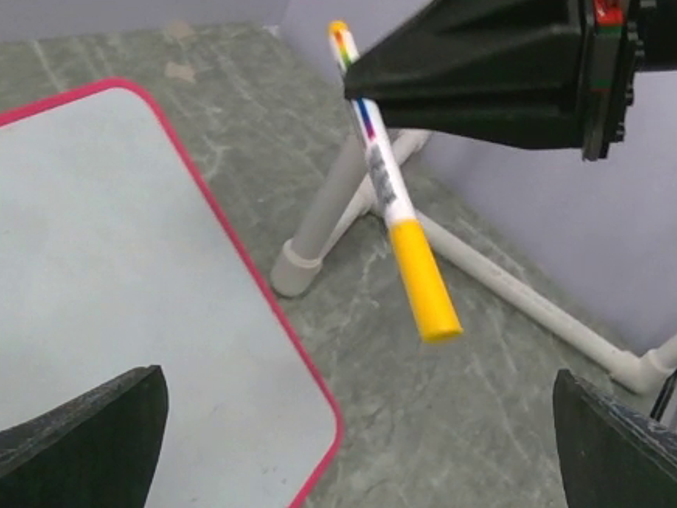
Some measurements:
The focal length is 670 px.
Looking down the gripper's axis, the fingertips are behind the marker at (421, 275) by 5 centimeters.
The marker at (421, 275) is positioned to the gripper's right.
